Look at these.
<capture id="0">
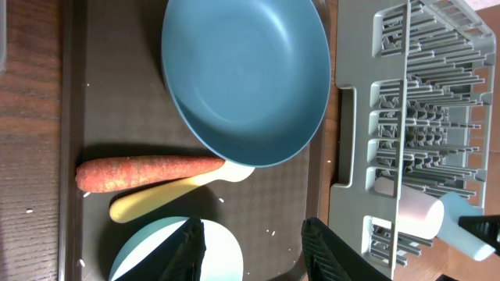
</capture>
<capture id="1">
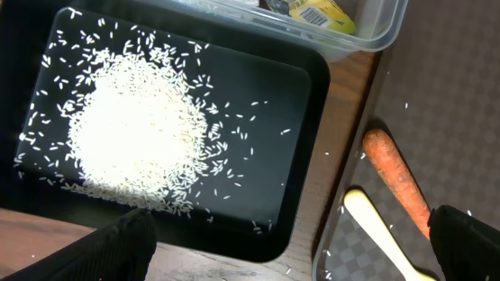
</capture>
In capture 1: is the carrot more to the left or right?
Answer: right
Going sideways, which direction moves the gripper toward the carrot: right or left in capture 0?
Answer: left
